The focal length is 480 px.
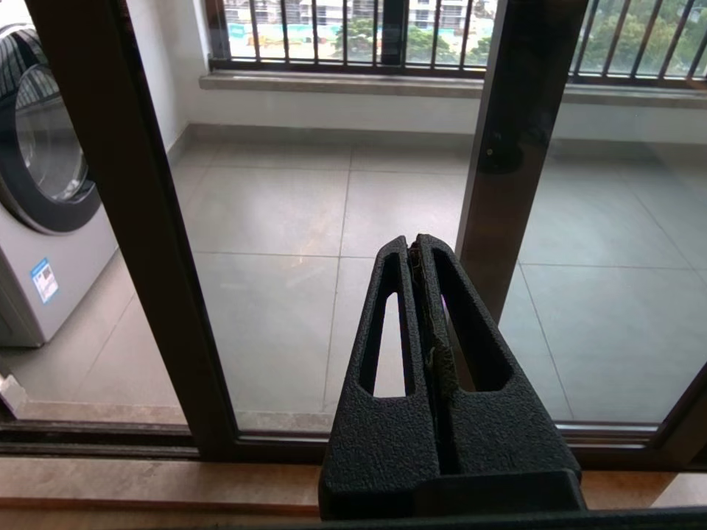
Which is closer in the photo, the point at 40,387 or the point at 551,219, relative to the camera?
the point at 551,219

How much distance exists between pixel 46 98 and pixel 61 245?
366 mm

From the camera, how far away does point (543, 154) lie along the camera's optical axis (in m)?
0.575

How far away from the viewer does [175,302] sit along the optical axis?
0.734 metres

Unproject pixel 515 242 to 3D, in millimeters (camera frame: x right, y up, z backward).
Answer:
(228, 32, -671)

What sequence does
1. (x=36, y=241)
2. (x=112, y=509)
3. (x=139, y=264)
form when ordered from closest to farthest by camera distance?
(x=139, y=264)
(x=112, y=509)
(x=36, y=241)

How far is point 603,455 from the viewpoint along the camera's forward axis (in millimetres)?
1006

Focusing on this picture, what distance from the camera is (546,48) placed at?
49.6 cm

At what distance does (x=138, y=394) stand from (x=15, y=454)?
0.843ft

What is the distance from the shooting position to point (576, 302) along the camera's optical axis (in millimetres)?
750

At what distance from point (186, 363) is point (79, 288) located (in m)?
0.740

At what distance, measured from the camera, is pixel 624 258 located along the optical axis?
0.683 metres

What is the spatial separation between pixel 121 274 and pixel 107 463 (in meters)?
0.665

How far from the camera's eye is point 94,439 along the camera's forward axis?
3.510 feet

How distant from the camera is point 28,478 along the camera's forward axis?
98.3 cm

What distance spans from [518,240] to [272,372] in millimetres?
521

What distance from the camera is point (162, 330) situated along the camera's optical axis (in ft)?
2.532

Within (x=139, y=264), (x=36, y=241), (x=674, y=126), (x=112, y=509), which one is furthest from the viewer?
(x=36, y=241)

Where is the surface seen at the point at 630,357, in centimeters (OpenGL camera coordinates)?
(50.2, -16.8, -84.5)

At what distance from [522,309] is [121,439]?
2.948ft

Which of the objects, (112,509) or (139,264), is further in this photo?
(112,509)

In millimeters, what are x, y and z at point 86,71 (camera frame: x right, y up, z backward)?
(-283, 205, -514)
